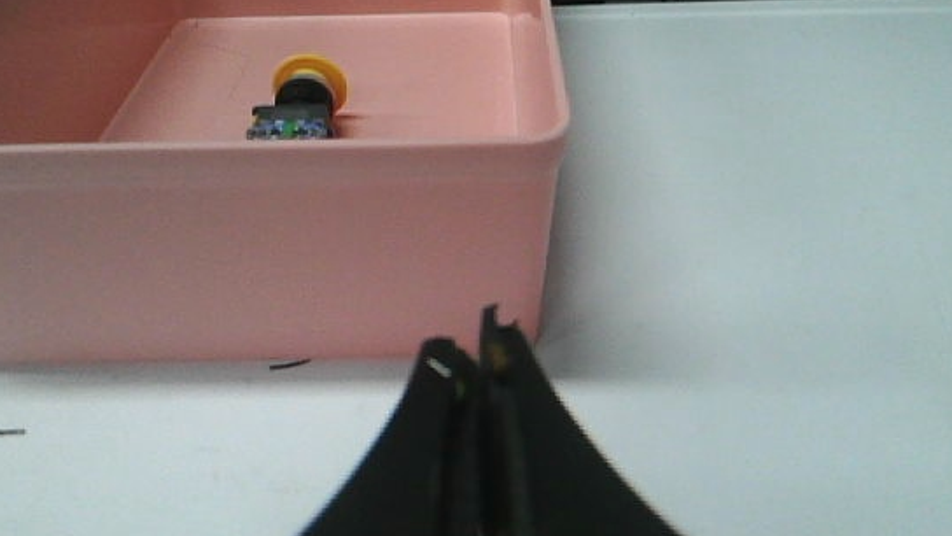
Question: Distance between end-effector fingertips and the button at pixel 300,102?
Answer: Approximately 0.324 m.

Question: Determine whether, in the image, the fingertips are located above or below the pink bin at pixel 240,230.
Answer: Below.

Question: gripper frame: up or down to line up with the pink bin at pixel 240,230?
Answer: Down.

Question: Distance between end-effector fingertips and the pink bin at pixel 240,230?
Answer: Approximately 0.183 m.

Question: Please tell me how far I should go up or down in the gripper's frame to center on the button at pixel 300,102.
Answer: 0.049 m down.

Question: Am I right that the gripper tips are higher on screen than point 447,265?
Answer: No.

